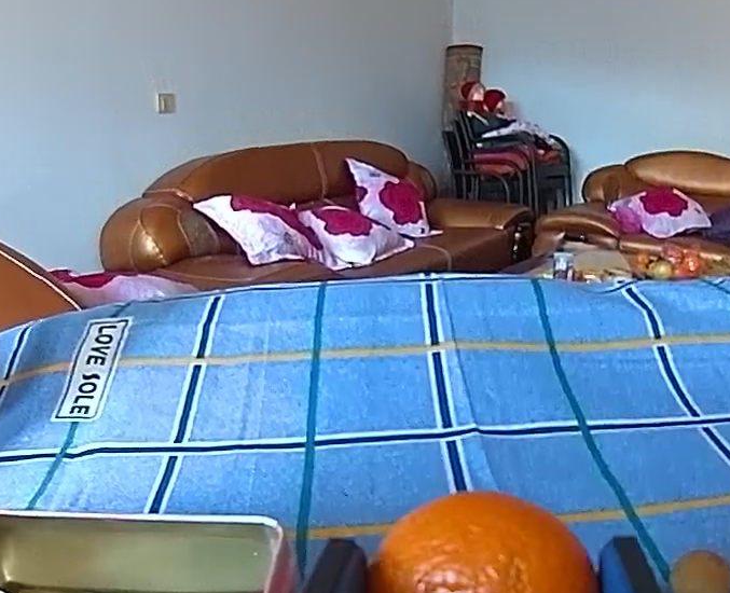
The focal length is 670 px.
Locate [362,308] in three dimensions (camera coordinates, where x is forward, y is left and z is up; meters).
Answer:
(0.457, 0.002, -0.009)

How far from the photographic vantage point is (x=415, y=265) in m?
2.693

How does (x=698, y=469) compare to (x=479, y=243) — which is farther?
(x=479, y=243)

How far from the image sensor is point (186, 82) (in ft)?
9.136

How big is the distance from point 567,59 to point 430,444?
4350 millimetres

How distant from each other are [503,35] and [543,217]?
164.5cm

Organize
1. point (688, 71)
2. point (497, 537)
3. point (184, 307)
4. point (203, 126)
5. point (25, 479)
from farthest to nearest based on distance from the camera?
1. point (688, 71)
2. point (203, 126)
3. point (184, 307)
4. point (25, 479)
5. point (497, 537)

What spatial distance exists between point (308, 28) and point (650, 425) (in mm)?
3415

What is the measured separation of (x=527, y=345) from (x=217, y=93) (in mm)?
2814

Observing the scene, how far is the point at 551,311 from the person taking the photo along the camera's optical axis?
448mm

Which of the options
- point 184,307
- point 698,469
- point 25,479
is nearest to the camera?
point 698,469

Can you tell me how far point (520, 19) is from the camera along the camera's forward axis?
4.264 metres

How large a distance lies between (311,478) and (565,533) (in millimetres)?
236

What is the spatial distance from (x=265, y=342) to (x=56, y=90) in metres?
2.309

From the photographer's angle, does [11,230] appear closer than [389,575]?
No

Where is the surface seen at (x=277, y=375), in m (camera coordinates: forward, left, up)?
(0.409, 0.055, -0.048)

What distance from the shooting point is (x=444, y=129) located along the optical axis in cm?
439.4

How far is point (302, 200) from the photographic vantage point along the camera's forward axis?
2.971 meters

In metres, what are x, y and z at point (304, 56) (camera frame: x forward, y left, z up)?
(3.367, 0.355, 1.282)

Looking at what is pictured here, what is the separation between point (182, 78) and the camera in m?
2.766

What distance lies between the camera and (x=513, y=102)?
4.396 m

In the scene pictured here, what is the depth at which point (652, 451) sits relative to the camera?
332 millimetres

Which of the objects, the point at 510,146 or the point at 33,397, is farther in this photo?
the point at 510,146
